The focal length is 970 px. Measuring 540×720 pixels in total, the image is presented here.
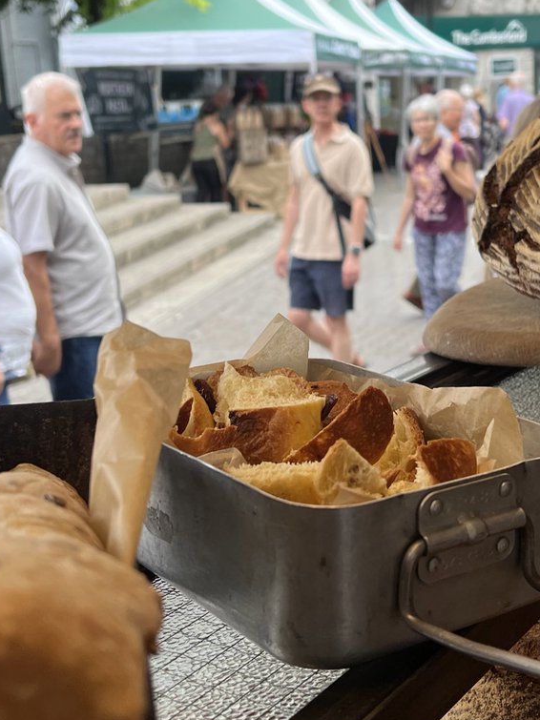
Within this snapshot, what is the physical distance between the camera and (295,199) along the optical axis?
5604mm

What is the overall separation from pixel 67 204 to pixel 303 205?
2122 mm

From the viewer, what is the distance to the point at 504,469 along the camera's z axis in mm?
723

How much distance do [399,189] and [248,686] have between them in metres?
17.0

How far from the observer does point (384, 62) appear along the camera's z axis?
586 inches

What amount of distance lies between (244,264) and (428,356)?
8811mm

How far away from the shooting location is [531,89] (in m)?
28.7

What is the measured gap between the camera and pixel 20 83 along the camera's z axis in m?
14.6

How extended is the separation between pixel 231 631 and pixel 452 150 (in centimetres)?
568

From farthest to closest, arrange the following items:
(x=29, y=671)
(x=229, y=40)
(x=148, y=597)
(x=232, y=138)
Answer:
(x=232, y=138) → (x=229, y=40) → (x=148, y=597) → (x=29, y=671)

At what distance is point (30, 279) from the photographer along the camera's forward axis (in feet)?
12.2

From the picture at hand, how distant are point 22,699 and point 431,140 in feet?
20.0

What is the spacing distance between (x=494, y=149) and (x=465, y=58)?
2314mm

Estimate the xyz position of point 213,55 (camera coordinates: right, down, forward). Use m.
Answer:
(-0.66, -3.52, 11.08)

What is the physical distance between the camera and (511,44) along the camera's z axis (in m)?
27.8

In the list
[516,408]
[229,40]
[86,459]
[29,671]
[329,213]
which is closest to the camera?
[29,671]

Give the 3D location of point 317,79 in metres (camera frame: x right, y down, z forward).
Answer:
(0.28, -1.69, 5.76)

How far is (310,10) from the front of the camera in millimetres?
13663

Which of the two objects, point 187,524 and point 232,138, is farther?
point 232,138

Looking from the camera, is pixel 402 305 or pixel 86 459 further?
pixel 402 305

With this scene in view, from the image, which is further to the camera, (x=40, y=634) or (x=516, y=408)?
(x=516, y=408)

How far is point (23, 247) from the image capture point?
3696mm

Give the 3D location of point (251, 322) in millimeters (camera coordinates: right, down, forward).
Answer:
(-150, -306, 7935)
